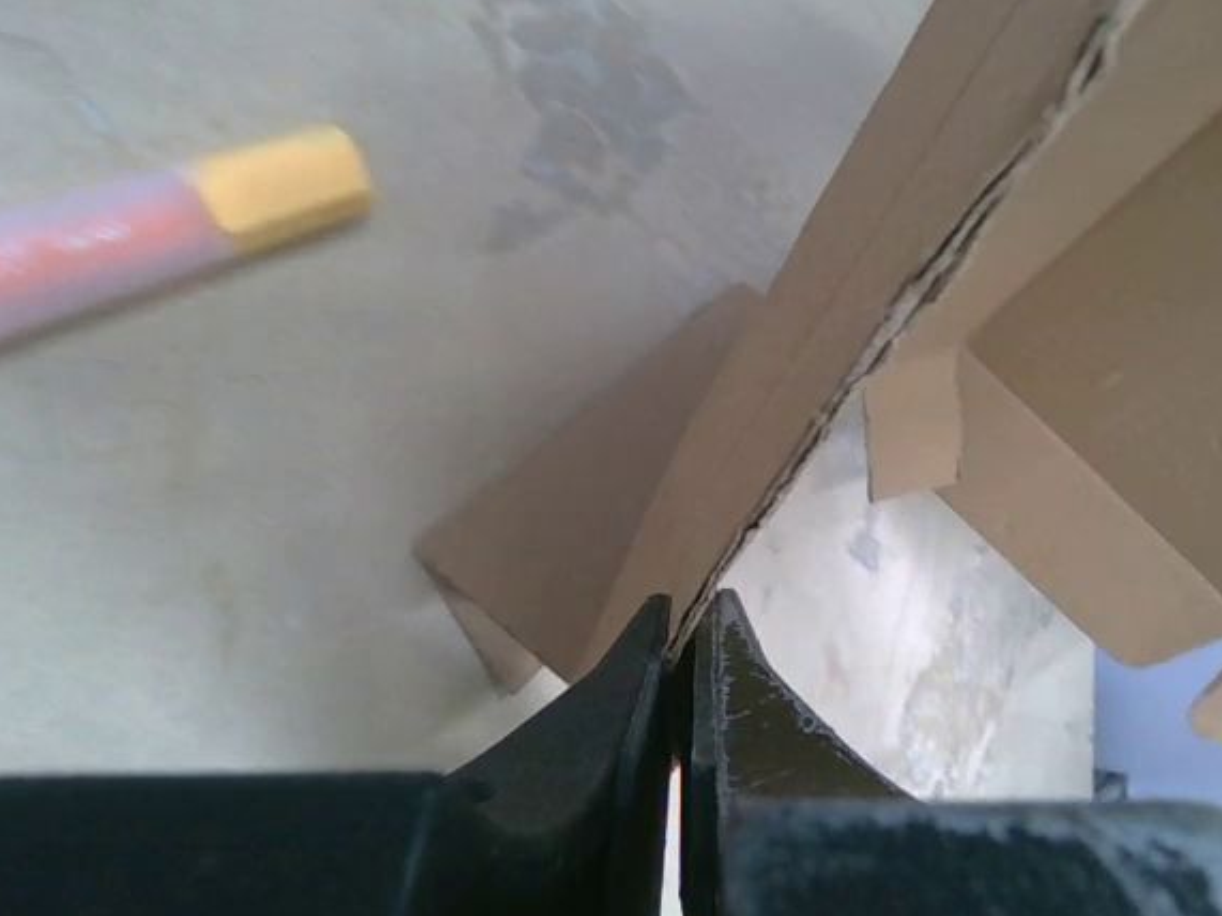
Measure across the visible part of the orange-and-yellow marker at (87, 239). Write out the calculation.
Actual size ≈ 2.4 cm
Edges: (75, 194), (105, 307)
Size in pixels = √((105 − 75)² + (307 − 194)²) = 117 px
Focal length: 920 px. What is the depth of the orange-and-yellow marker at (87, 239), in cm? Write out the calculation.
Distance from the camera = focal length × actual size / size in pixels = 920 × 2.4 / 117 = 18.9 cm
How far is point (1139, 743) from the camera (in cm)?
78.1
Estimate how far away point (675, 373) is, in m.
0.349
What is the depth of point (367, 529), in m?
0.254
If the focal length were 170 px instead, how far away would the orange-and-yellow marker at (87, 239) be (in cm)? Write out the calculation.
Distance from the camera = focal length × actual size / size in pixels = 170 × 2.4 / 117 = 3.5 cm
